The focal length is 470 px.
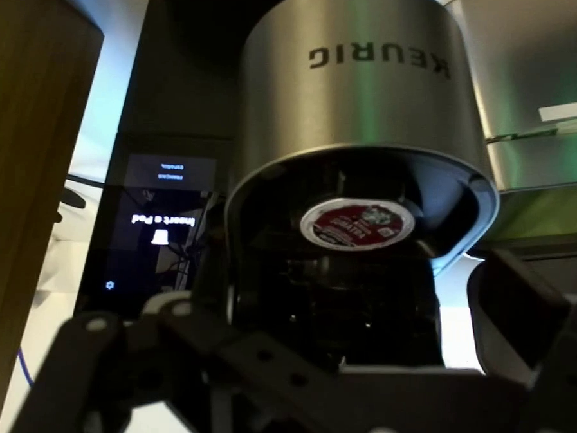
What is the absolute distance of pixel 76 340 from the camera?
9.9 centimetres

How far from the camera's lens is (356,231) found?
0.728ft

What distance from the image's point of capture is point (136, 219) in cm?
27.7

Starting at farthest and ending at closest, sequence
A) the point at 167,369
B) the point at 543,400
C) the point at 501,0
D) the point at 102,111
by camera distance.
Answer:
the point at 102,111 → the point at 501,0 → the point at 167,369 → the point at 543,400

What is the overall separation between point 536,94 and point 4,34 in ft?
1.418

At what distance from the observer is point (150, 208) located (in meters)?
0.281

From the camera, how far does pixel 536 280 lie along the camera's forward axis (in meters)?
0.135

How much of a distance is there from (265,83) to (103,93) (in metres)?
0.415

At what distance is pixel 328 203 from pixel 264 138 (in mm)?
39

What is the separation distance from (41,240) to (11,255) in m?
0.028

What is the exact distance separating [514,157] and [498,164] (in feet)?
0.039

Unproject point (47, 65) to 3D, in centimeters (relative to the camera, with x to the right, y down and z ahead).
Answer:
(-21.7, -13.6, 41.4)

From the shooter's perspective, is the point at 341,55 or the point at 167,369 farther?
the point at 341,55

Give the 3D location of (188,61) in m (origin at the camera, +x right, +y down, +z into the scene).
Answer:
(-0.073, -0.113, 0.339)

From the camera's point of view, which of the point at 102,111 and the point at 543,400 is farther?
the point at 102,111

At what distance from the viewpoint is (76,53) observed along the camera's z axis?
0.445 metres

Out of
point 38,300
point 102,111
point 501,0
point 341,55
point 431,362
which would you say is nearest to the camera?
point 341,55

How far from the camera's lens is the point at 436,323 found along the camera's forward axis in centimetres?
25.9

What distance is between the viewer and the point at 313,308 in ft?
0.825

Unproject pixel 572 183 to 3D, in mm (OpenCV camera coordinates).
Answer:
(198, -23, 340)

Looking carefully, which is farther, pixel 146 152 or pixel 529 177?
pixel 529 177

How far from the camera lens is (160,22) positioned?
0.355 meters

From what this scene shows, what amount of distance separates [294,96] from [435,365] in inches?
6.11
